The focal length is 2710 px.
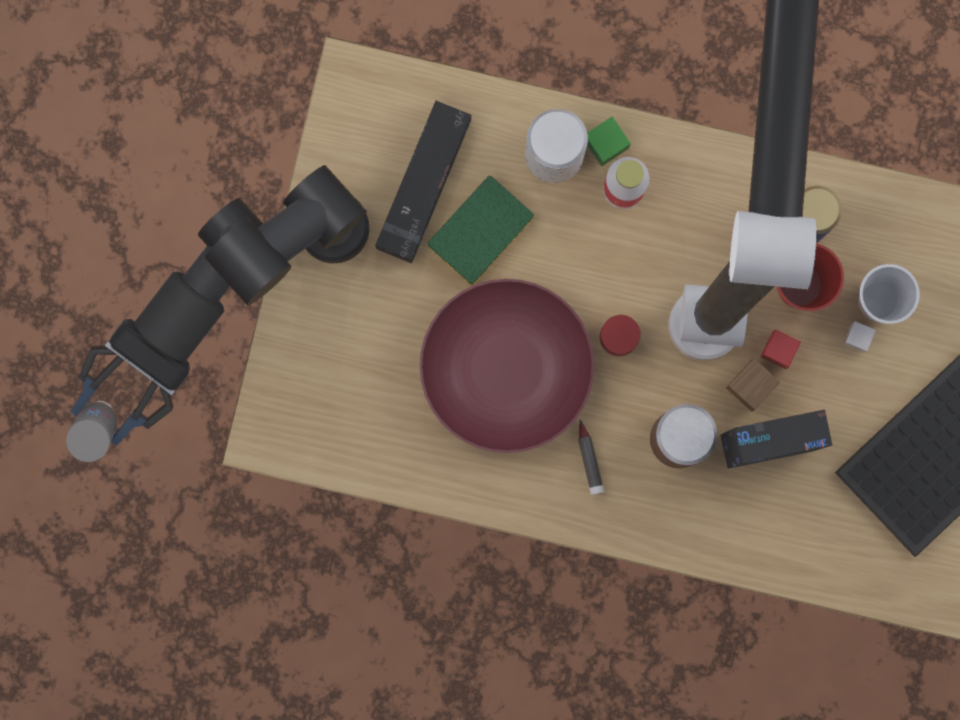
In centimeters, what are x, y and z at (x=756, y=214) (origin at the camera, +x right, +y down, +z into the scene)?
(24.0, -12.6, 234.6)

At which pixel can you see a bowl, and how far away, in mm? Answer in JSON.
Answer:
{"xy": [506, 365], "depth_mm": 3051}

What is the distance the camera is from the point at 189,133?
13.133 ft

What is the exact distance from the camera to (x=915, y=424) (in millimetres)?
3037

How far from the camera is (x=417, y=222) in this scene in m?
3.027

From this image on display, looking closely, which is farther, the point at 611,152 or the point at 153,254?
the point at 153,254

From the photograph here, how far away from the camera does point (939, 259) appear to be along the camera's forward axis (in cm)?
306.5

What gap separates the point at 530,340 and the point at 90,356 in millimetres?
495

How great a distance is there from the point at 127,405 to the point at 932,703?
1254 mm

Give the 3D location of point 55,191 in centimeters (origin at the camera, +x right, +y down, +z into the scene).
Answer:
(-62.7, -24.9, 399.6)

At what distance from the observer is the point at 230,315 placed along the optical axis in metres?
3.984

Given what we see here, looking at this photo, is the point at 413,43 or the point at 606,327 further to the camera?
the point at 413,43

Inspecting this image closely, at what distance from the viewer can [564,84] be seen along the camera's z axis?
13.153 feet

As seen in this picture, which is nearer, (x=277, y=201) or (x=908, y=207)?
(x=908, y=207)

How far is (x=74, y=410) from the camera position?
115.75 inches

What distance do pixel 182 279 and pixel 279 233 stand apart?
0.164 meters

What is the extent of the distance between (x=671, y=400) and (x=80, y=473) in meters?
1.221

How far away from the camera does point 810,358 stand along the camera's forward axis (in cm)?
305.6
